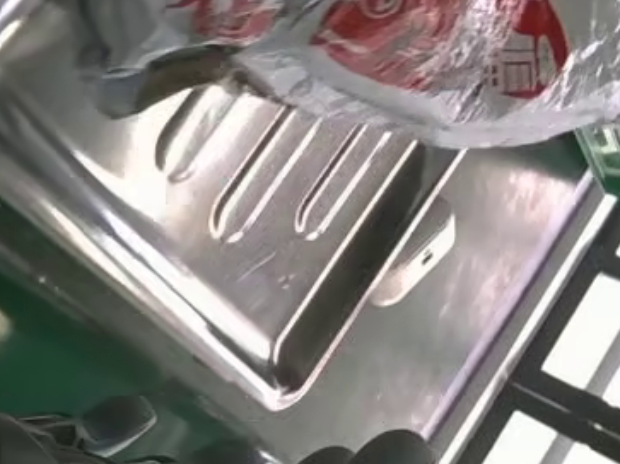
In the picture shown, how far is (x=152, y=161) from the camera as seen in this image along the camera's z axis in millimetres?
244

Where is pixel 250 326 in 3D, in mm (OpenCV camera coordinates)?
(-26, 40, 308)

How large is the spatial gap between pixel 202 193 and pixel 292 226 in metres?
0.06

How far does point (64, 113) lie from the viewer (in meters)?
0.21

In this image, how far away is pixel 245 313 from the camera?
303mm

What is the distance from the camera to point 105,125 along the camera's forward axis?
0.22 meters

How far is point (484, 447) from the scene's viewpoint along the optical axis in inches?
121.75

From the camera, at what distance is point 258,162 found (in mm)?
284

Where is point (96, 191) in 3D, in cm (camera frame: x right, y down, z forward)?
(-6.7, -1.3, 22.6)

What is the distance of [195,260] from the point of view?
0.27m

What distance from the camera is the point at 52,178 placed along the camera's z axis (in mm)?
211

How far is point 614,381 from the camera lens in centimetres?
310.2

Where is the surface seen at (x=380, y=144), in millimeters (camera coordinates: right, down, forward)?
(31, -39, 340)
